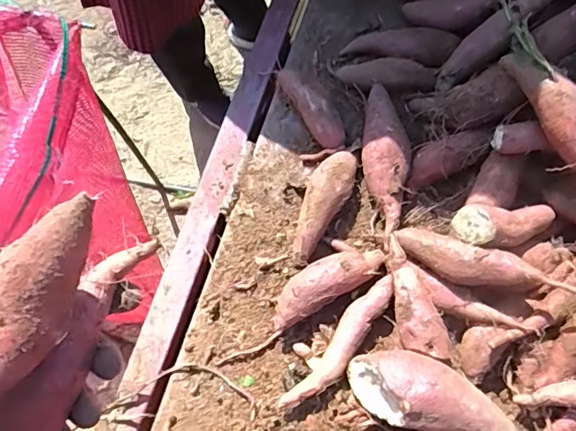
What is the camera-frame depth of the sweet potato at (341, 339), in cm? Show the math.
Edges: (390, 274), (290, 408)
Actual size across the line of sight ≈ 18.4 cm
Apparent size = sqrt((390 - 290)^2 + (408 - 274)^2) = 167 px
Focal length ≈ 500 px
Distance from the camera = focal length * actual size / apparent size = 500 * 18.4 / 167 = 55.1 cm
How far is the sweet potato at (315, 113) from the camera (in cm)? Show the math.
Edges: (288, 68), (340, 147)
Actual size across the line of sight ≈ 11.8 cm
Apparent size = sqrt((340 - 288)^2 + (147 - 68)^2) = 95 px
Distance from the camera = focal length * actual size / apparent size = 500 * 11.8 / 95 = 62.1 cm
